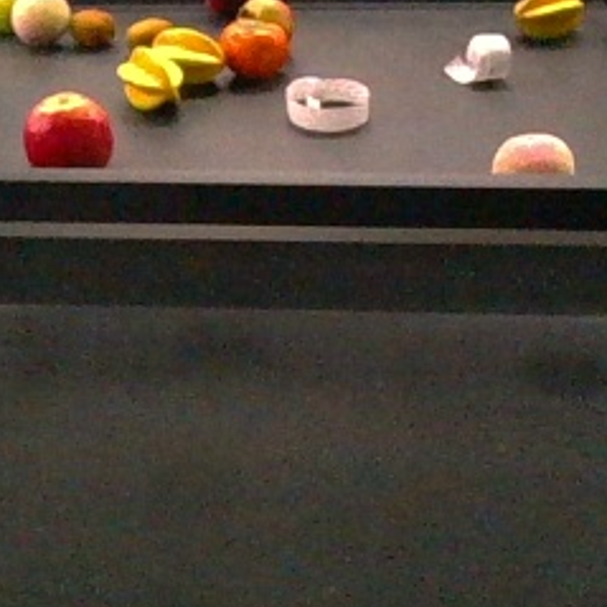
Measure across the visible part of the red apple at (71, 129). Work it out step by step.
Physical size ~ 8.7 cm
Opposite edges: (24, 129), (110, 129)
Apparent size = 110 - 24 = 86 px
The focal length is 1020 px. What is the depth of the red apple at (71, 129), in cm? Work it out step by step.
Depth = focal length * physical size / apparent size = 1020 * 8.7 / 86 = 103.2 cm
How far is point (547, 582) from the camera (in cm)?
60.9
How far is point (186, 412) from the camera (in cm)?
74.7
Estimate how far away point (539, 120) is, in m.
1.174
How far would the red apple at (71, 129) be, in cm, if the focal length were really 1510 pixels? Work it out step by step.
Depth = focal length * physical size / apparent size = 1510 * 8.7 / 86 = 152.8 cm
